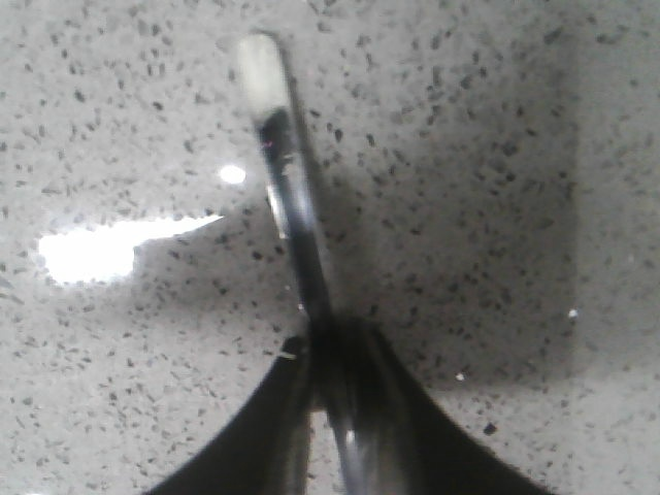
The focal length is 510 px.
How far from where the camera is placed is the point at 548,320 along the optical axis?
0.120m

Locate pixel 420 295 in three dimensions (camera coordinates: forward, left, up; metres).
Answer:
(0.119, -0.022, -0.014)

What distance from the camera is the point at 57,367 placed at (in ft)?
0.410

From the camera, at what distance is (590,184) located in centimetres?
11.1

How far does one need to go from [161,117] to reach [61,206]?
0.101ft

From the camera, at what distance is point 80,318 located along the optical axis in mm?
121

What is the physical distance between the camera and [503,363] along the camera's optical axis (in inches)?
4.88

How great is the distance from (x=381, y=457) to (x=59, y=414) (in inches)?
3.49

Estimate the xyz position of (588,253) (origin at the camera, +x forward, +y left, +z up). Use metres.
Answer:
(0.115, -0.059, -0.004)

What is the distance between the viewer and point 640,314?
0.393 feet

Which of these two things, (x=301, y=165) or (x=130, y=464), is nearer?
(x=301, y=165)

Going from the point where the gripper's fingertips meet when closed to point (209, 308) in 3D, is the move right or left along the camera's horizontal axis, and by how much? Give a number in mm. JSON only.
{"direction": "left", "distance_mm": 31}

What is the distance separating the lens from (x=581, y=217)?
113 millimetres

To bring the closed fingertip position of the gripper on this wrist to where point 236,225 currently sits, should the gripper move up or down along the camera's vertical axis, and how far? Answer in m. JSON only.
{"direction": "up", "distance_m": 0.034}

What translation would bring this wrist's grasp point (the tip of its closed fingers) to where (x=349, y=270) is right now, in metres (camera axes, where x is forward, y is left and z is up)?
(0.000, -0.002, 0.024)

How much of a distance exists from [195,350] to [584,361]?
0.094 metres

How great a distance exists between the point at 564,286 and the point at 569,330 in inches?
0.46

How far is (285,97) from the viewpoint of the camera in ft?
0.344

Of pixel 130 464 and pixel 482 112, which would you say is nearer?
pixel 482 112

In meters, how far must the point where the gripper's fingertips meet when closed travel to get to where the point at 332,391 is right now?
0.010

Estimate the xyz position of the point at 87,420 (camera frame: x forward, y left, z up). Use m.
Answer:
(0.129, 0.061, -0.047)

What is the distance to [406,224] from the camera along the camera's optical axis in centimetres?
11.4

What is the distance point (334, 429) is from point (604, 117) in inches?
3.71
